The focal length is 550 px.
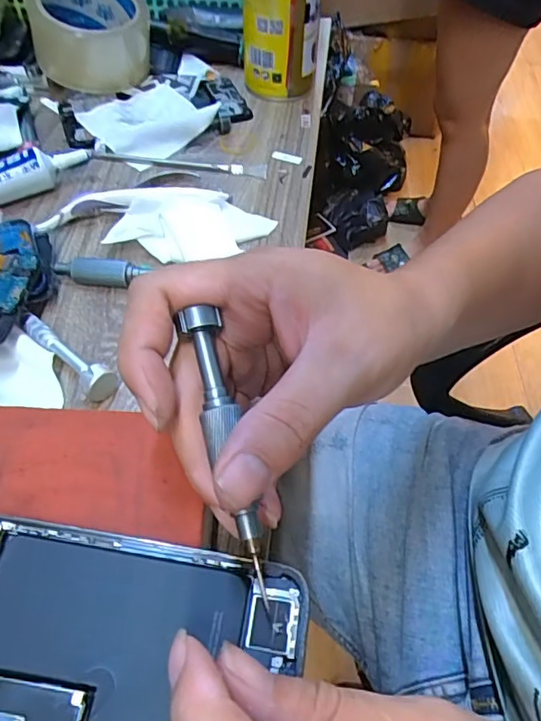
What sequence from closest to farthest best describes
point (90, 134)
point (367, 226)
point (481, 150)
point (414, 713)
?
point (414, 713), point (90, 134), point (481, 150), point (367, 226)

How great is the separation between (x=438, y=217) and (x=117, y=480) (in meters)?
1.263

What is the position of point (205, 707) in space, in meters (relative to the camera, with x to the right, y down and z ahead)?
(-0.016, 0.088, 0.140)

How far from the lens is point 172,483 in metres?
0.223

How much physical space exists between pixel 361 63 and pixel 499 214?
4.807ft

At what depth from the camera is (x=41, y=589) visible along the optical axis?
19.1cm

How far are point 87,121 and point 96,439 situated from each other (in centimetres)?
33.3

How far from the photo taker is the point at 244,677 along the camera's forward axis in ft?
0.516

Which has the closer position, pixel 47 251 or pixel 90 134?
pixel 47 251

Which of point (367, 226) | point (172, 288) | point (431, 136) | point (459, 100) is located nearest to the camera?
point (172, 288)

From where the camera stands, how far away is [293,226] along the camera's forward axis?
1.263 ft

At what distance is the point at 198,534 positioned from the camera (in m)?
0.211

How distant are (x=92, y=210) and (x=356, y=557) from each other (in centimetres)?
32.5

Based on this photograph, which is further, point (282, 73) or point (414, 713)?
point (282, 73)

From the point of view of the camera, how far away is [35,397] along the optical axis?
0.958 ft

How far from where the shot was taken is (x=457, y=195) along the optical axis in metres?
1.264

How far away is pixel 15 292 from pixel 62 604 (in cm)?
18.7

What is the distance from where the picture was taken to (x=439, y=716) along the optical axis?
6.35 inches

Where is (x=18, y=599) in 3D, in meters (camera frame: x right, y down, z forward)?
(-0.087, 0.082, 0.189)

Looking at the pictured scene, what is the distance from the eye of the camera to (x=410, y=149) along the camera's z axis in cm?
169.7

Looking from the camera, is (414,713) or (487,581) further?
(487,581)

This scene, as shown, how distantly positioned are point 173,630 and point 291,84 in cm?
46.3

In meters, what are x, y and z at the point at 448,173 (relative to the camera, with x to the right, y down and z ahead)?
(0.411, -0.432, 1.253)
